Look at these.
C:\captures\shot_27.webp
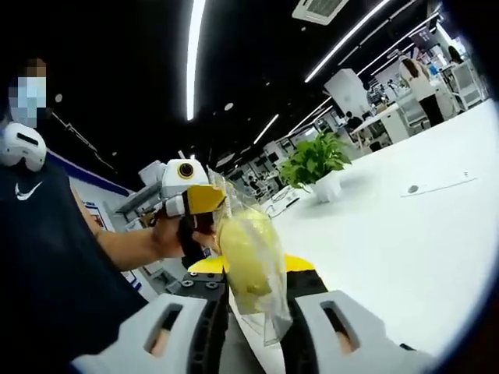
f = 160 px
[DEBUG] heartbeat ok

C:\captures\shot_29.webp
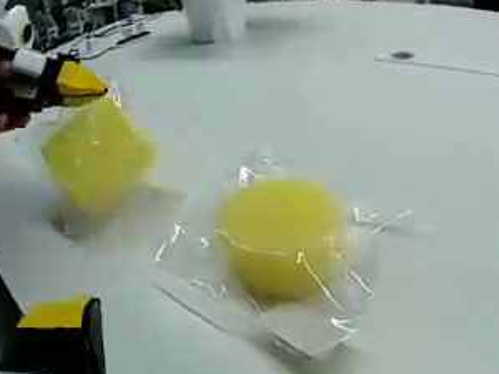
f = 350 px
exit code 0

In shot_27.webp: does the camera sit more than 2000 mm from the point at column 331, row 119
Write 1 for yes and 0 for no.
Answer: 1
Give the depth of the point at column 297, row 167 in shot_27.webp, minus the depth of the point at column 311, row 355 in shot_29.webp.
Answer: 570 mm
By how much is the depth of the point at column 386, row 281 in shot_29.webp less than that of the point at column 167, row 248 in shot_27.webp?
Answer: 40 mm
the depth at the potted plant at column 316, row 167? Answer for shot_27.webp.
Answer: 703 mm
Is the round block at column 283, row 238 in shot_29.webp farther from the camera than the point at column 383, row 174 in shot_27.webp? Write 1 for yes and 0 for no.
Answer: 0
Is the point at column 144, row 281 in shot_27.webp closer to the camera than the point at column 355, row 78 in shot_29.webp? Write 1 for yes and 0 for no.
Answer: 0
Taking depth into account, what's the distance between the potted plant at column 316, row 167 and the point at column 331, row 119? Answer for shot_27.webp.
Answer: 5273 mm
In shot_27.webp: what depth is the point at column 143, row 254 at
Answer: 239 mm
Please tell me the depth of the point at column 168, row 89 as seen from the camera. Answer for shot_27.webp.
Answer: 1971 mm
